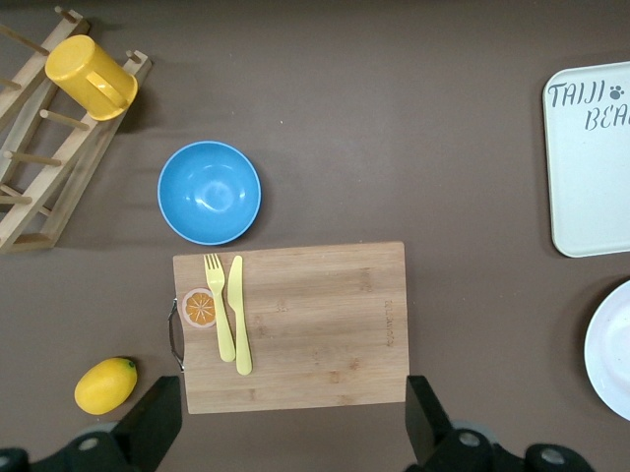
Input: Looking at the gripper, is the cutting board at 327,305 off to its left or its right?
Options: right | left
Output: right
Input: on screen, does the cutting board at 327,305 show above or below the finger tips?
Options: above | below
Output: above
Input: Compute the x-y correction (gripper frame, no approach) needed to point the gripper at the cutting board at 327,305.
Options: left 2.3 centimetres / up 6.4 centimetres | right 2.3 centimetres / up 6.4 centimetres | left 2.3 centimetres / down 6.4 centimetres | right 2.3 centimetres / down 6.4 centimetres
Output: right 2.3 centimetres / down 6.4 centimetres
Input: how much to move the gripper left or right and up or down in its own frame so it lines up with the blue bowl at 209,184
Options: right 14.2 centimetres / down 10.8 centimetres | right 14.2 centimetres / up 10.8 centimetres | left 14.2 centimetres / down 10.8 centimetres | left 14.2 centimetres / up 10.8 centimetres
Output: left 14.2 centimetres / up 10.8 centimetres
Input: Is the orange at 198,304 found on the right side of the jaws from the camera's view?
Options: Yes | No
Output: No
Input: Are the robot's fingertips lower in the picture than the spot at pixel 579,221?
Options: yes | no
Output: yes
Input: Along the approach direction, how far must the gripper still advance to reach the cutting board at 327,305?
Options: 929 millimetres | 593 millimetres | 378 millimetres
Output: 378 millimetres
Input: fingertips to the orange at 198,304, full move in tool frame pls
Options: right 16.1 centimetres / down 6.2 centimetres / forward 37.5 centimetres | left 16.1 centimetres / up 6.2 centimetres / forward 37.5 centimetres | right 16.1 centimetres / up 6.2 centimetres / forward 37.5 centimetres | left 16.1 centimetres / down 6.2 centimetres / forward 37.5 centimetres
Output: left 16.1 centimetres / down 6.2 centimetres / forward 37.5 centimetres
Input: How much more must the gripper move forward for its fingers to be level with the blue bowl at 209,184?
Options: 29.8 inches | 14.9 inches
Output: 14.9 inches
